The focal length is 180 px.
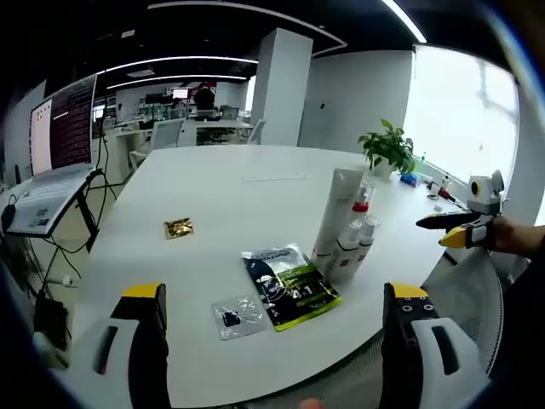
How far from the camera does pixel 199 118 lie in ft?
9.527

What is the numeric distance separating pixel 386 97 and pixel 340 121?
1111 millimetres

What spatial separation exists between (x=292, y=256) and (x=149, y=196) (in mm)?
450

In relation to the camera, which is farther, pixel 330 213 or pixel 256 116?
pixel 256 116

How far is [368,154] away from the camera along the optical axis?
3.317 ft

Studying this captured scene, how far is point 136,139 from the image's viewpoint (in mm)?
2012

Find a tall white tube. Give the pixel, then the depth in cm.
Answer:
[335,211], 26.0 cm

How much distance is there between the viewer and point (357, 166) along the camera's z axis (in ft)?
3.609

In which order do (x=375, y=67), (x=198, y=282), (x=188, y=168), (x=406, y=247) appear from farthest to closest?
(x=375, y=67) → (x=188, y=168) → (x=406, y=247) → (x=198, y=282)

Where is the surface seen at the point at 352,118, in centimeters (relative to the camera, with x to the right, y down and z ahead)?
(140.3, -156.9, 279.6)

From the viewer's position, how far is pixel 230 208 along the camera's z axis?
459 mm

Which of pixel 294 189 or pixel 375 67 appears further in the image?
pixel 375 67

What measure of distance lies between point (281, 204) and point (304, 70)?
3427 mm

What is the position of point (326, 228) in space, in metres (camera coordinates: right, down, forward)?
(0.081, 0.039, 0.279)

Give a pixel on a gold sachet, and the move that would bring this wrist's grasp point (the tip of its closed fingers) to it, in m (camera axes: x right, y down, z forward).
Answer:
(179, 227), offset (-0.212, 0.002, 0.234)

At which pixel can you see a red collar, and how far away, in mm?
[361, 208], 278 mm

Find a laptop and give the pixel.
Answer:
(38, 200)

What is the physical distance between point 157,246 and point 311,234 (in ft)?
1.103

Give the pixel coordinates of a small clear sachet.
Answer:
(236, 314)

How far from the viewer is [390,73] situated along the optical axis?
1858 mm

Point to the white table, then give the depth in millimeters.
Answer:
(213, 187), 549 millimeters

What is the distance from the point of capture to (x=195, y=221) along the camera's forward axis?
0.389m

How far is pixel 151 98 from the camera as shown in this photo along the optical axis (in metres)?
3.737
